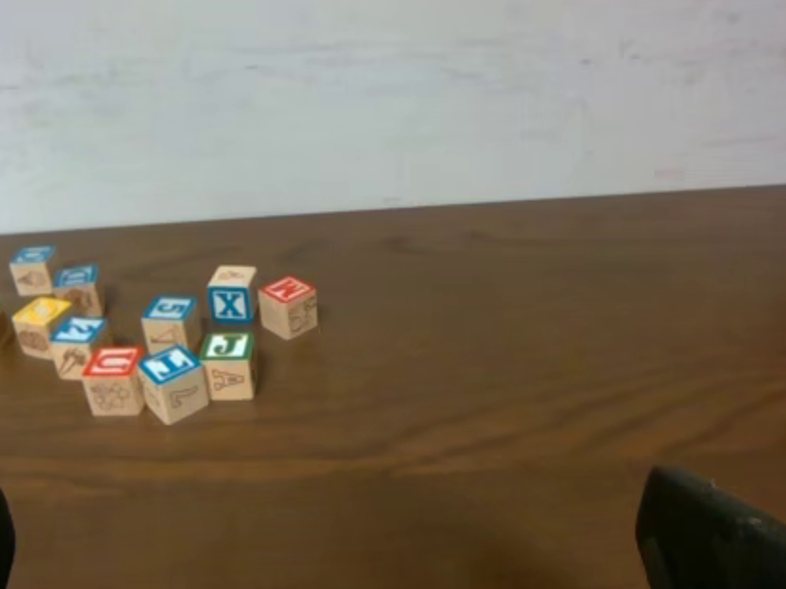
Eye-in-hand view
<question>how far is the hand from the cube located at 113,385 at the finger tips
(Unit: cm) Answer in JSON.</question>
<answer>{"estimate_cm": 29}</answer>
